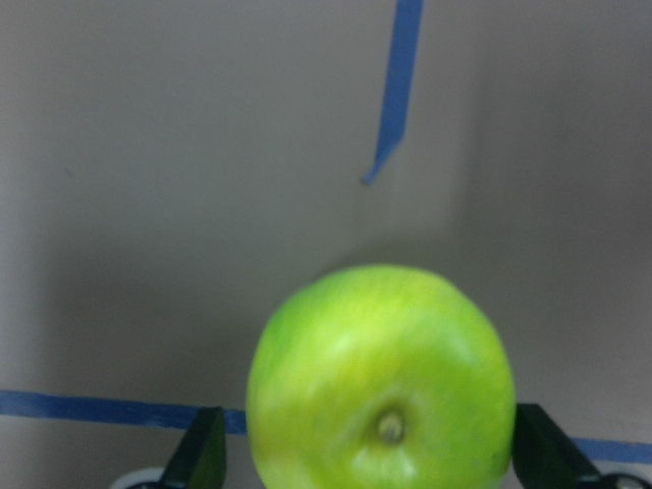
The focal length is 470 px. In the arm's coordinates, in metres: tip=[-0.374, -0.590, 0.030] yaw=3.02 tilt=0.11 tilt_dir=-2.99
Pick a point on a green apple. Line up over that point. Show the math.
Green apple: pixel (381, 386)
Going straight down, the gripper lands at: (365, 415)
Error right in the image ~ 0.000 m
Error up in the image ~ 0.021 m
Image right, in the arm's axes = (cos(yaw), sin(yaw)) = (cos(3.02), sin(3.02)) = (-0.993, 0.121)
Image up, in the arm's axes = (-sin(yaw), cos(yaw)) = (-0.121, -0.993)
Move = error right * image right + error up * image up = 0.000 * (-0.993, 0.121) + 0.021 * (-0.121, -0.993) = (-0.003, -0.021) m
Target = tip + move = (-0.374, -0.590) + (-0.003, -0.021) = (-0.377, -0.611) m
Length of the move = sqrt((-0.003)**2 + (-0.021)**2) = 0.021 m
Lined up before moving (within 0.02 m)? 0.021 >= 0.02, so no
